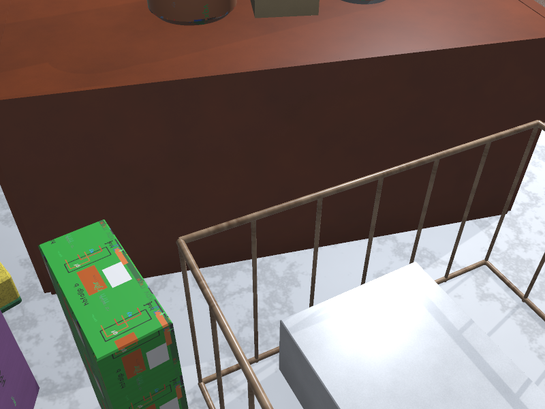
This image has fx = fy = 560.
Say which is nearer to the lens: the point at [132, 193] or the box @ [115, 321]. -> box @ [115, 321]
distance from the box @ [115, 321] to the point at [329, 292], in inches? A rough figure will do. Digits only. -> 11
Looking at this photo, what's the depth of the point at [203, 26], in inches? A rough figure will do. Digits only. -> 19
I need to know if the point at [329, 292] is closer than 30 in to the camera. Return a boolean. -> True
